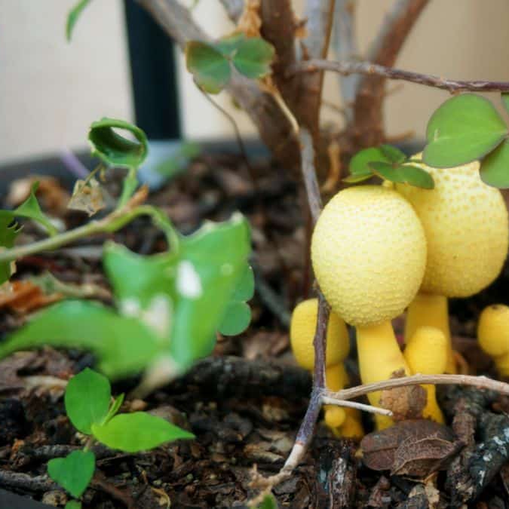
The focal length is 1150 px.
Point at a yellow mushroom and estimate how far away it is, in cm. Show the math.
Location: (370, 273)
Opposite edges: (363, 185), (383, 427)
Size in pixels = √((383 - 363)² + (427 - 185)²) = 243 px
Real size ≈ 5.6 cm
Depth = focal length × real size / size in pixels = 1150 × 5.6 / 243 = 26.5 cm
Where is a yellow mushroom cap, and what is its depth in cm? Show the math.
Location: (460, 230)
Opposite edges: (452, 168), (469, 295)
Size in pixels = √((469 - 452)² + (295 - 168)²) = 128 px
Real size ≈ 3.2 cm
Depth = focal length × real size / size in pixels = 1150 × 3.2 / 128 = 28.8 cm
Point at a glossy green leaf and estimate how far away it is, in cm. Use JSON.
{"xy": [81, 333], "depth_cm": 19.2}
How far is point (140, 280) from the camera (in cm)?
19.2
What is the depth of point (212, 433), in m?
0.300
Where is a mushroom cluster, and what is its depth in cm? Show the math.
Location: (407, 276)
Opposite edges: (329, 426), (473, 162)
Size in pixels = √((473 - 329)² + (426 - 162)²) = 301 px
Real size ≈ 7.4 cm
Depth = focal length × real size / size in pixels = 1150 × 7.4 / 301 = 28.3 cm
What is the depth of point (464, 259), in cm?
28.6
